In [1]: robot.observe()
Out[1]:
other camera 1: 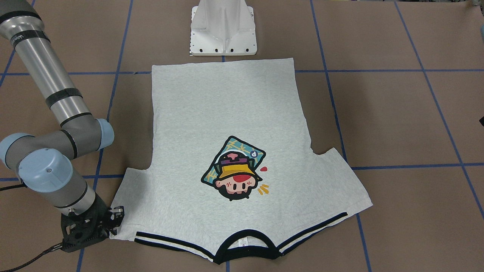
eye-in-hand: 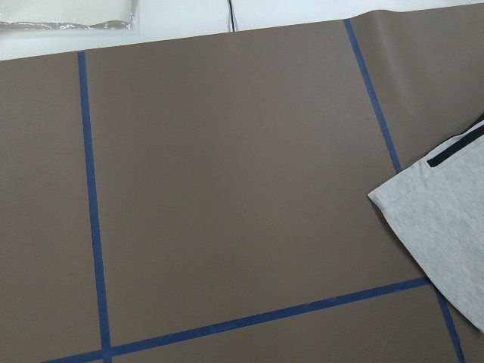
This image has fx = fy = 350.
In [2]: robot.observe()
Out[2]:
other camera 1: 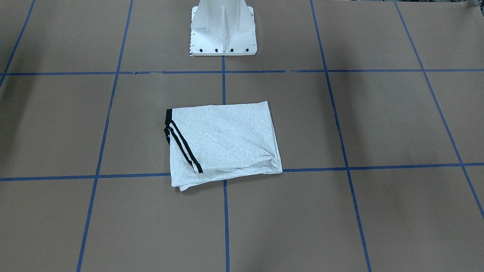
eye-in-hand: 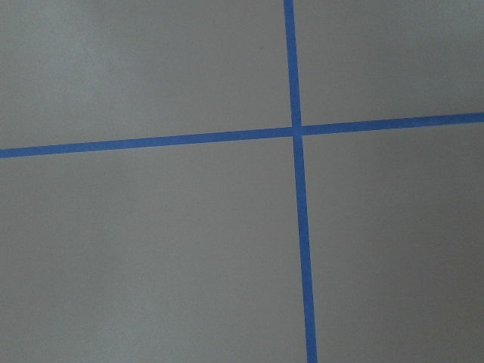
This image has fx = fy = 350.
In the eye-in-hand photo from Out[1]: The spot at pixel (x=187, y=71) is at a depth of 50.0 cm.
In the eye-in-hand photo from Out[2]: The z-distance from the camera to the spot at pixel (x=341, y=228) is 35.7 cm.
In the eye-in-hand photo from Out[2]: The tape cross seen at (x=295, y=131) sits 36.7 cm from the camera.
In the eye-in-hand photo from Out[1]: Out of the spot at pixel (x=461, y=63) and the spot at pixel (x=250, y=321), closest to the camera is the spot at pixel (x=250, y=321).
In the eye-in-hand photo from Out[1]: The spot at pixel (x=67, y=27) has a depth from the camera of 62.0 cm.
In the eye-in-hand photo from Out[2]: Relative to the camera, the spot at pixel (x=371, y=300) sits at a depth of 35.1 cm.
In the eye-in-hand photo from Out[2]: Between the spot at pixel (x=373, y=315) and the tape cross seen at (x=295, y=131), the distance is 20.2 cm.
